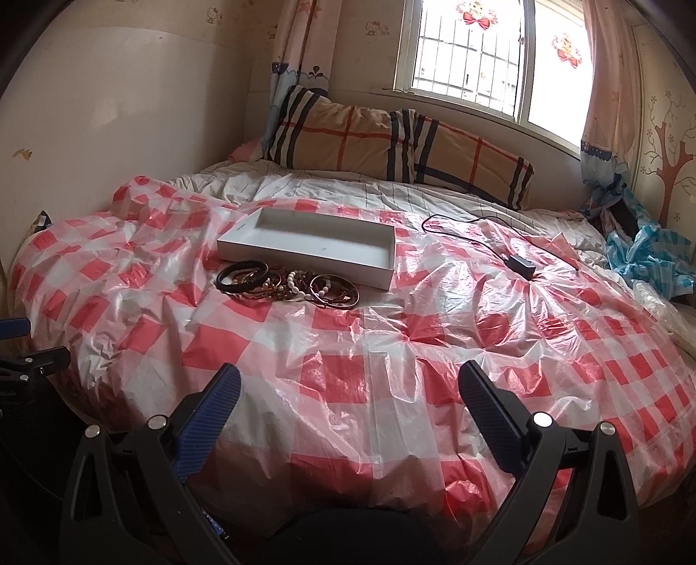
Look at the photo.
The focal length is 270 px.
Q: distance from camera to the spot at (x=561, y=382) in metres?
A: Measured from the camera, the spot at (x=561, y=382) is 0.224 metres away.
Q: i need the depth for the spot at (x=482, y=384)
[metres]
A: The spot at (x=482, y=384) has a depth from the camera of 0.086 metres.
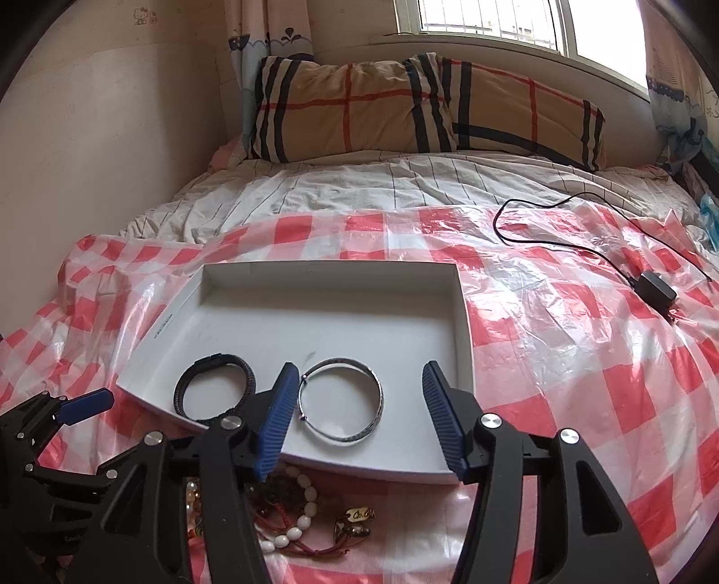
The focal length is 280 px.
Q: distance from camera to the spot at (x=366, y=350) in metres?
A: Measured from the camera, the spot at (x=366, y=350) is 0.226 metres away.
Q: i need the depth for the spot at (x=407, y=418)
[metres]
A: The spot at (x=407, y=418) has a depth from the camera of 0.178 metres.
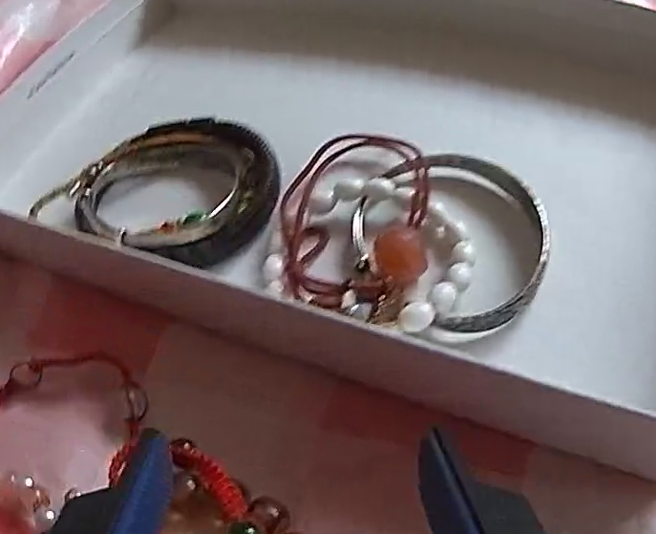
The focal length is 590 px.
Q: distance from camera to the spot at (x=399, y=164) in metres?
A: Measured from the camera, the spot at (x=399, y=164) is 0.203 metres away.
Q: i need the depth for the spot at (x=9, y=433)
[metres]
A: The spot at (x=9, y=433) has a depth from the camera of 0.162 metres.
